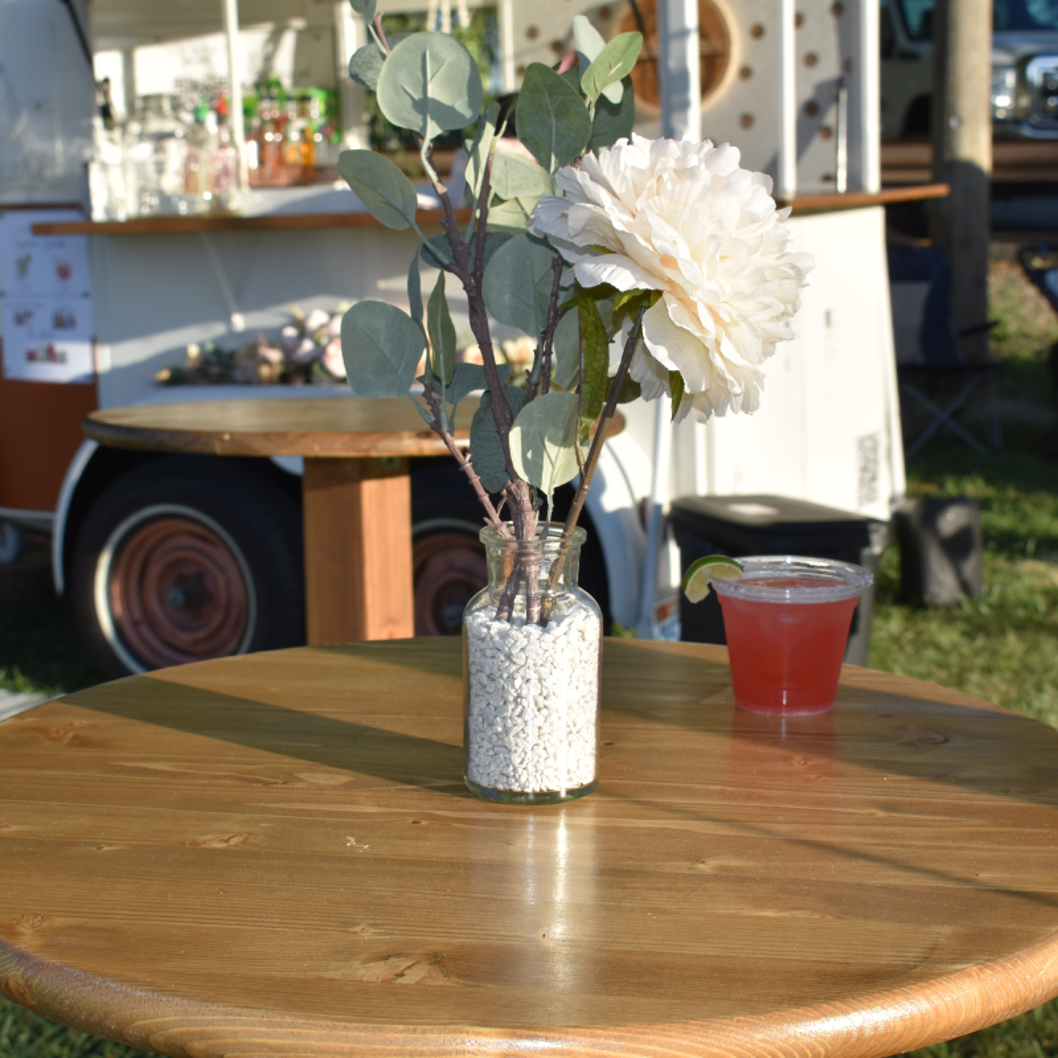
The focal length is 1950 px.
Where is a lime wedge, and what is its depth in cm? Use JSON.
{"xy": [709, 574], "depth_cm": 116.4}
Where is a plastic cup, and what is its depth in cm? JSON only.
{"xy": [790, 631], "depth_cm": 112.8}
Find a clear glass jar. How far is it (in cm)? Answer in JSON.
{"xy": [532, 673], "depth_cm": 100.2}
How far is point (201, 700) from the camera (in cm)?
116.3
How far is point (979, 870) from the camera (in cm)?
96.5
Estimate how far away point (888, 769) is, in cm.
106.9
